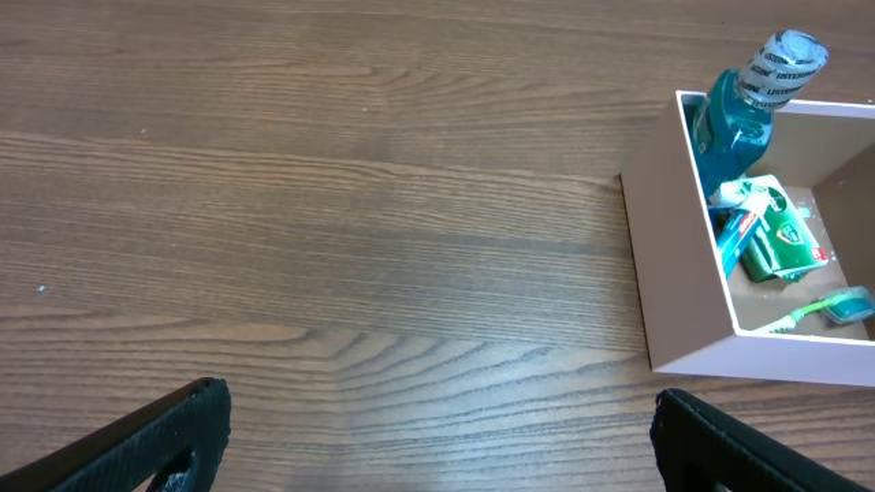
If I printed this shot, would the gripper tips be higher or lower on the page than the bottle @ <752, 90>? In the shot, the gripper tips appear lower than the bottle @ <752, 90>.
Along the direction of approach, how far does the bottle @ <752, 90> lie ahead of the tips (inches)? The bottle @ <752, 90>: 8.1 inches.
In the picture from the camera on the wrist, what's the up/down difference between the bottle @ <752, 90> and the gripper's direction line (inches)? Just 1.6 inches up.
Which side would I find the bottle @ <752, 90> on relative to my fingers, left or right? I'm going with right.
